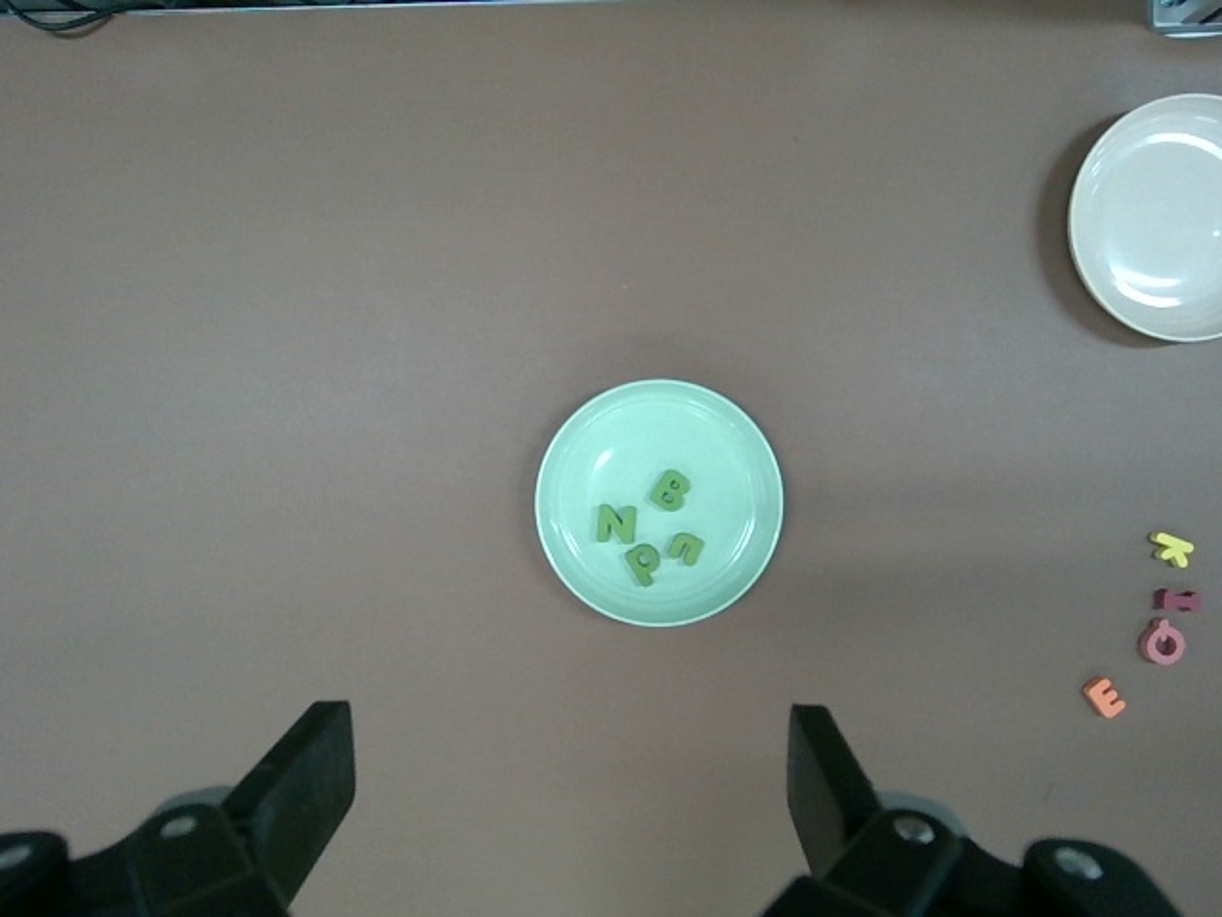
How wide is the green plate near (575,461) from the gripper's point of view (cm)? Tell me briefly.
The green plate near (575,461) measures 20 cm across.
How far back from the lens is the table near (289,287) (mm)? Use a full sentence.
From the lens, the table near (289,287) is about 609 mm away.
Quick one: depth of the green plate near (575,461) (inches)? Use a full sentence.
The green plate near (575,461) lies at roughly 24 in from the camera.
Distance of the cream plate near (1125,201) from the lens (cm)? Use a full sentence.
Along the camera's viewing axis, the cream plate near (1125,201) is 61 cm out.
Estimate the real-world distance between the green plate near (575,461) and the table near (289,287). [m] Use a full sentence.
A string stretched from the green plate near (575,461) to the table near (289,287) would measure 0.28 m.
